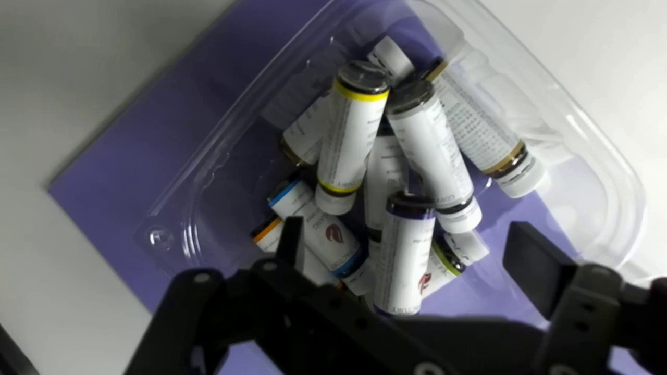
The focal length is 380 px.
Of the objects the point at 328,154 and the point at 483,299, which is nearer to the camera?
the point at 328,154

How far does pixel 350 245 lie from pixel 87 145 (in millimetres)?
184

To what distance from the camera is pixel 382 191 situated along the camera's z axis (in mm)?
195

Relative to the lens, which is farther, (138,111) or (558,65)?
(138,111)

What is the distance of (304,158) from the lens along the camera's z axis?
0.201 m

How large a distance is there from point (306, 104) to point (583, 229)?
16.4 centimetres

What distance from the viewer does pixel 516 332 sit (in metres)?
0.092

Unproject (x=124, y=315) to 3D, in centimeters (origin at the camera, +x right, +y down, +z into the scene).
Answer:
(-15.6, 9.3, 28.3)

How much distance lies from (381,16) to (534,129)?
0.097 m

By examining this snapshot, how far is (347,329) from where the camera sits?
0.083m

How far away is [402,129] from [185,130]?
0.449 ft

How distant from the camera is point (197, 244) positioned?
25.3 cm

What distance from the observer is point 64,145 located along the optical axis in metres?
0.252

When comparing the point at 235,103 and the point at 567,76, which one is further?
the point at 235,103

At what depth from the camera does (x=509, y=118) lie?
0.644ft

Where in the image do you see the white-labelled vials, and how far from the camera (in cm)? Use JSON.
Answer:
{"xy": [350, 140], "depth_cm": 16.9}

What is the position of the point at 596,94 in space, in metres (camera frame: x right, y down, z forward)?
(0.128, -0.047, 0.188)

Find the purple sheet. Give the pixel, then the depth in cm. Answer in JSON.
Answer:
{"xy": [130, 155], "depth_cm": 24.4}

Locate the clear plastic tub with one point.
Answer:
(598, 145)

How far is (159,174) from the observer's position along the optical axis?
24.4 cm

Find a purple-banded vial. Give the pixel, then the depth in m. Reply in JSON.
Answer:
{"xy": [405, 261], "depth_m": 0.179}
